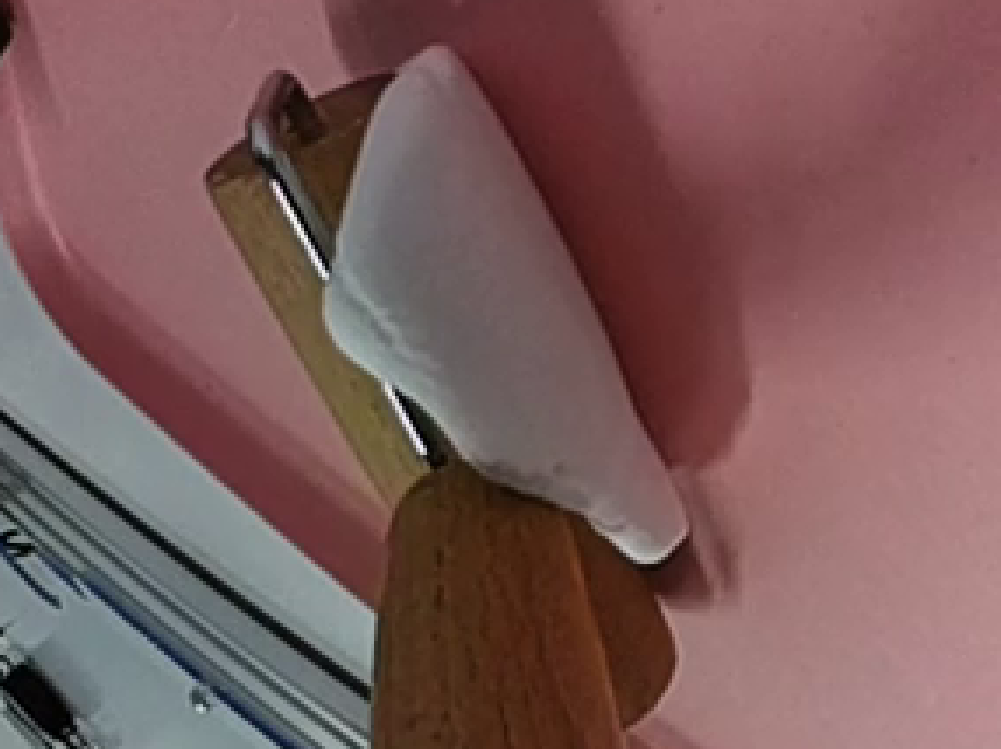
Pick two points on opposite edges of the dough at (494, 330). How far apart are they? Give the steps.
Physical size ≈ 2.7 cm
Opposite edges: (387, 384), (581, 287)
Size in pixels = √((581 − 387)² + (384 − 287)²) = 217 px
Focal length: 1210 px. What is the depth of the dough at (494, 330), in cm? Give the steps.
Depth = focal length × physical size / size in pixels = 1210 × 2.7 / 217 = 15.1 cm
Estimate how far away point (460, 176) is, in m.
0.13
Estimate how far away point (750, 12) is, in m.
0.12
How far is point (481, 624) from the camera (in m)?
0.12
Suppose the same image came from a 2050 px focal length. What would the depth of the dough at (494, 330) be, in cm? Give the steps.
Depth = focal length × physical size / size in pixels = 2050 × 2.7 / 217 = 25.5 cm
